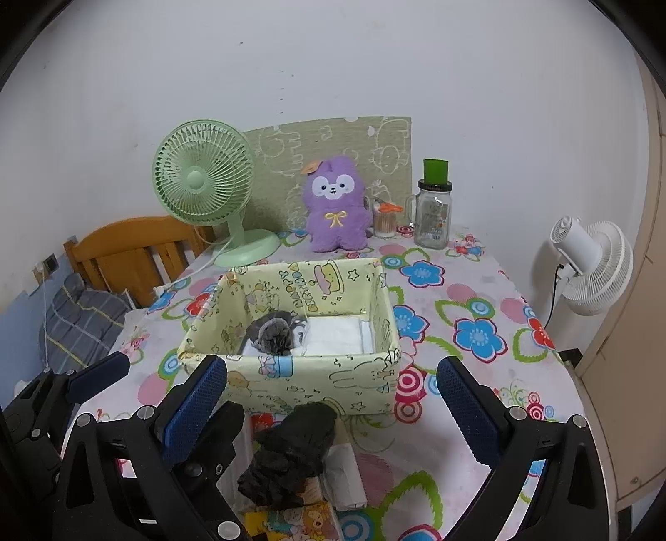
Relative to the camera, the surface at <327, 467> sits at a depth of 0.18 metres.
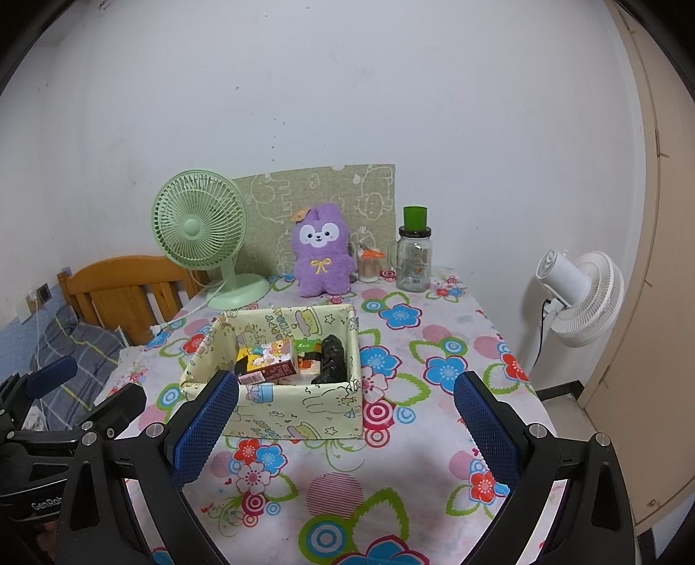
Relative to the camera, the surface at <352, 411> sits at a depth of 0.25 metres.
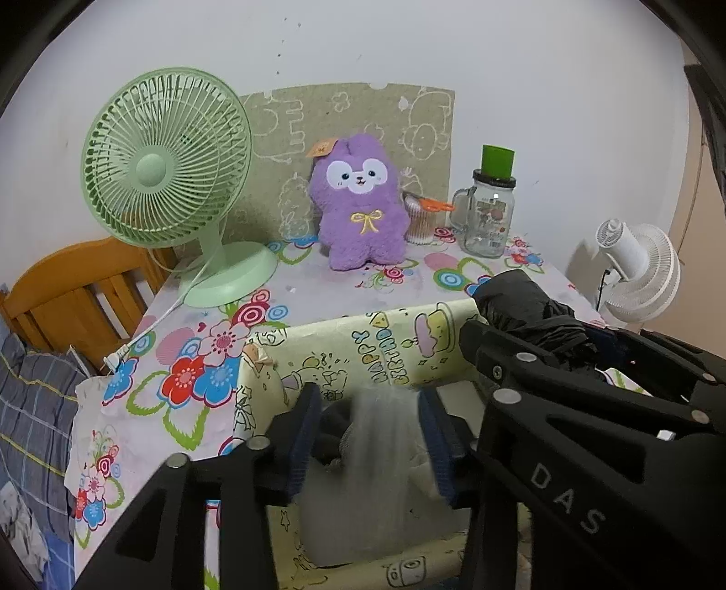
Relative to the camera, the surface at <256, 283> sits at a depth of 0.39 metres.
